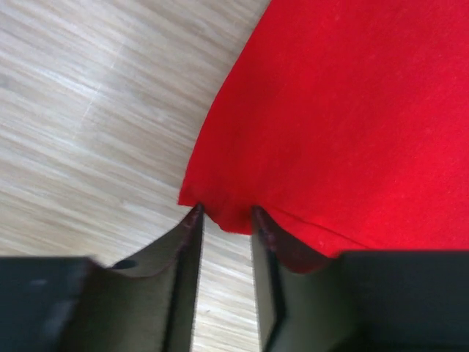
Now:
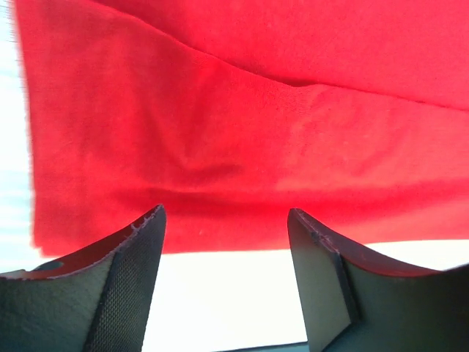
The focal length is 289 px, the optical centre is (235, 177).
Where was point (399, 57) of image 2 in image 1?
out of view
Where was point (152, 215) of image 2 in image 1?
on the gripper
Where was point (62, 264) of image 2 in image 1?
on the gripper
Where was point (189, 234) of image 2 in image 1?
hidden
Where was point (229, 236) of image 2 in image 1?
hidden
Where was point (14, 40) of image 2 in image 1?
out of view
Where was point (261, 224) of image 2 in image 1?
hidden
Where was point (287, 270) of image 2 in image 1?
hidden
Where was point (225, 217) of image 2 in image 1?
hidden
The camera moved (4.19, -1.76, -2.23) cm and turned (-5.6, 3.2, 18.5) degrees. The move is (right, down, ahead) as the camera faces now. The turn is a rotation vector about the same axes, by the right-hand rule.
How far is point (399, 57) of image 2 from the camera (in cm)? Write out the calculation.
Match in image 1: out of view, so can't triangulate
Estimated depth ≈ 17.0 cm
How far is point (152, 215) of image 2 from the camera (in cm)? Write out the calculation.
Match in image 1: it moves with the camera, so can't triangulate
Estimated depth ≈ 12.6 cm
